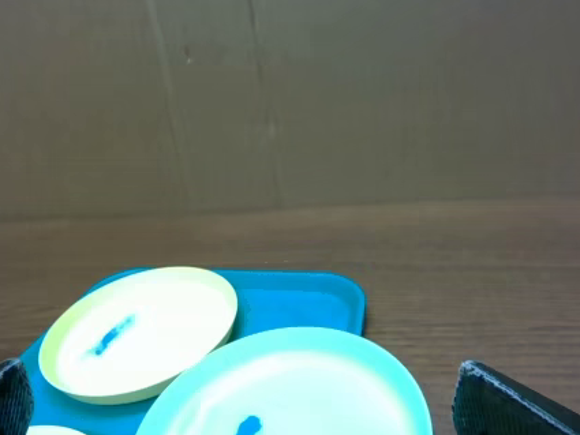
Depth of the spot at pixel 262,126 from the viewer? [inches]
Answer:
about 24.1 in
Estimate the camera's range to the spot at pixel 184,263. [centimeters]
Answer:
about 53.7 cm
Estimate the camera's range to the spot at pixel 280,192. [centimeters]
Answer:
about 64.7 cm
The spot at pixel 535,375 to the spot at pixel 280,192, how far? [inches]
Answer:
about 15.8 in
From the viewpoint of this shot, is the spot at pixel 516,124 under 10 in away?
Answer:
nope
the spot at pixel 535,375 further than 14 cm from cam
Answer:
yep
